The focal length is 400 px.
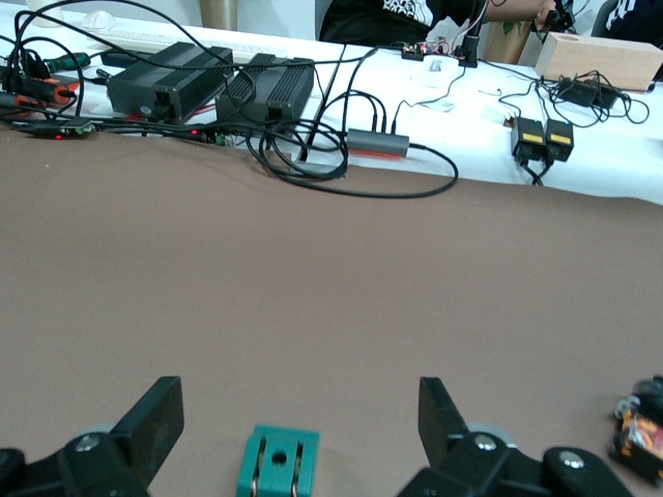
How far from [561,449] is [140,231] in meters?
0.433

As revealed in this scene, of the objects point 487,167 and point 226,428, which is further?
point 487,167

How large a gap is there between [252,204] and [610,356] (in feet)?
1.312

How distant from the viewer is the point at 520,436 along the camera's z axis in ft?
0.964

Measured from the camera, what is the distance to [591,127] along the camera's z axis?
30.91 inches

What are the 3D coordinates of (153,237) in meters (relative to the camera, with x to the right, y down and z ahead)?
(-0.193, -0.017, 0.427)

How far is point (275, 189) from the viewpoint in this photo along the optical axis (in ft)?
1.683

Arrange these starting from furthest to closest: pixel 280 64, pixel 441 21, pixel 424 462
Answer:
pixel 441 21, pixel 280 64, pixel 424 462

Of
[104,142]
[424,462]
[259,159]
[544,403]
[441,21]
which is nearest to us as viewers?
[424,462]

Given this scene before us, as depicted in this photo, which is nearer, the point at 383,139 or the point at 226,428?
the point at 226,428

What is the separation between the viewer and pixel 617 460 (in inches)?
11.19

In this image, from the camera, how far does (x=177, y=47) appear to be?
76.6 cm

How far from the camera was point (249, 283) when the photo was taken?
38.9cm

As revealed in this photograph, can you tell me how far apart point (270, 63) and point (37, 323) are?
57.4 cm

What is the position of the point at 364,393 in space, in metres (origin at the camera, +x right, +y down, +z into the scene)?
(0.023, 0.109, 0.310)

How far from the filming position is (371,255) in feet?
1.423

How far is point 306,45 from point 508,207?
0.776m

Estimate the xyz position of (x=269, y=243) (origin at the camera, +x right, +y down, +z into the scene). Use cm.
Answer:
(-7.0, -1.0, 43.4)

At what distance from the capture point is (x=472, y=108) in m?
0.813

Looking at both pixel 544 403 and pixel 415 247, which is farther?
pixel 415 247

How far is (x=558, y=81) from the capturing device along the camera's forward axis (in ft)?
3.252

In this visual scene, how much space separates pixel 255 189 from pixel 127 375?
0.899ft

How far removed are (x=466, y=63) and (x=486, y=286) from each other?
2.777 feet
